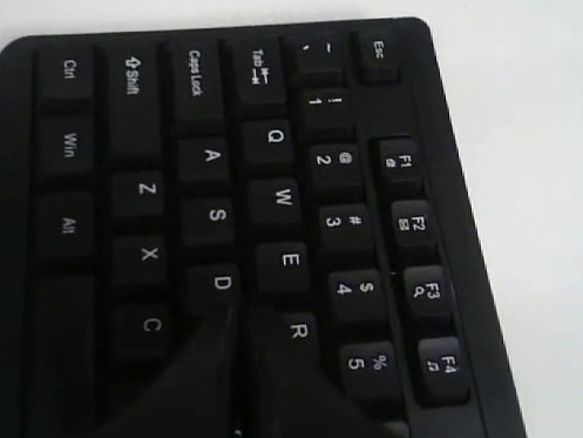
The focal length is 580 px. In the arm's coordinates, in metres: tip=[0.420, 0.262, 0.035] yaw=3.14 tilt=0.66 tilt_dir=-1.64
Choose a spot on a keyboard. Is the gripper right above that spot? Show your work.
Keyboard: pixel (167, 177)
Going straight down, the gripper lands at: (230, 378)
Gap right in the picture ~ -0.019 m
Gap up in the picture ~ 0.055 m
Picture right, in the arm's axes = (cos(yaw), sin(yaw)) = (cos(3.14), sin(3.14)) = (-1.000, 0.002)
Picture up, in the arm's axes = (-sin(yaw), cos(yaw)) = (-0.002, -1.000)
Move = gap right * picture right + gap up * picture up = -0.019 * (-1.000, 0.002) + 0.055 * (-0.002, -1.000) = (0.019, -0.055) m
Goal = tip + move = (0.420, 0.262) + (0.019, -0.055) = (0.439, 0.207) m
Length of the move = sqrt(0.019**2 + (-0.055)**2) = 0.058 m
Lined up (within 0.02 m)? 0.058 >= 0.02, so no
